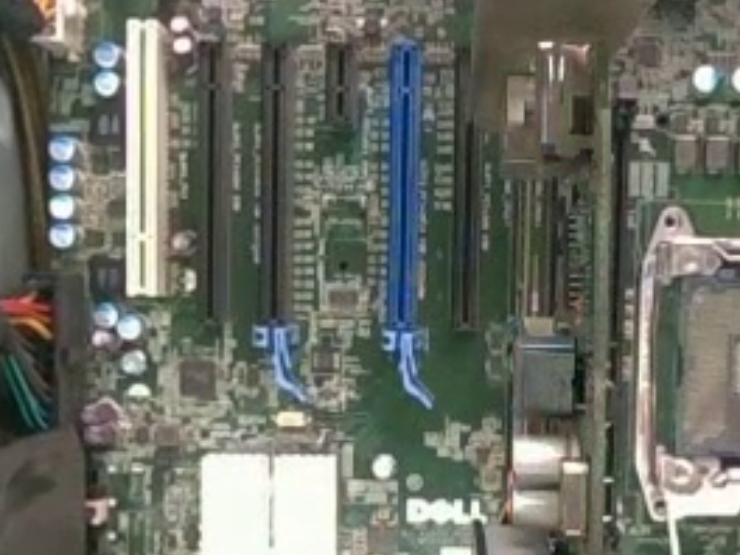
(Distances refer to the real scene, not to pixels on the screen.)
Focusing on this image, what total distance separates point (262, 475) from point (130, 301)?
7.1 centimetres

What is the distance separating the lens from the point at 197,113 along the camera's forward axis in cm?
36.7

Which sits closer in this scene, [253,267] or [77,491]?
[77,491]

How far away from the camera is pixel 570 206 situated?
0.356m

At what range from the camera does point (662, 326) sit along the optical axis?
35.4 cm

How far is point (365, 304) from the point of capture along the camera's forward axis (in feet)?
1.191

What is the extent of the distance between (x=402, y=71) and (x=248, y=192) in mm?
63

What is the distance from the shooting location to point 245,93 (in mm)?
367

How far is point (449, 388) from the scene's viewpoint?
0.361 metres

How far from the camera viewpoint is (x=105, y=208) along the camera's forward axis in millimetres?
369

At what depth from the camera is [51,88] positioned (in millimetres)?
371

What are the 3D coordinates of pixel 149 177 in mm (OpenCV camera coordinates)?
(-68, -30, 355)

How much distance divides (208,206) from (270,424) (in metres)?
0.074

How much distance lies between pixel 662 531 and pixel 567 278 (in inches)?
3.53

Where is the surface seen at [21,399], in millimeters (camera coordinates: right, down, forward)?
(-104, 37, 339)

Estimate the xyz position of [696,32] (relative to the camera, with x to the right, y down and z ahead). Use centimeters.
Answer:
(10.6, -7.9, 35.5)

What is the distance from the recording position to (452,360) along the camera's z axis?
360 millimetres

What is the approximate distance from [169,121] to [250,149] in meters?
0.027

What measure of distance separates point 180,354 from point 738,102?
19.9 centimetres
